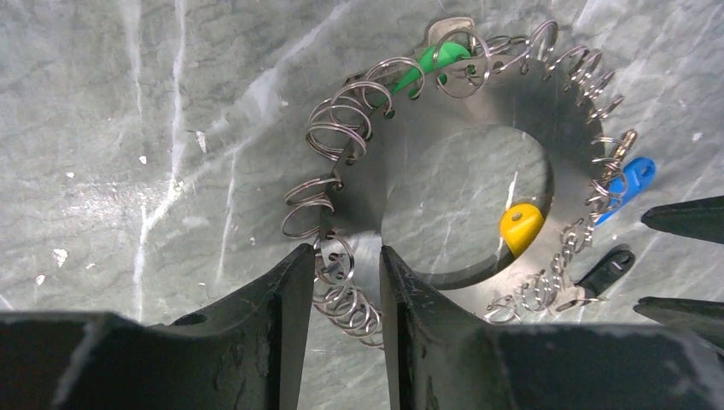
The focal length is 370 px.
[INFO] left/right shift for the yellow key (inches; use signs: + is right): 3.5
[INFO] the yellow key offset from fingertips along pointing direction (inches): 1.3
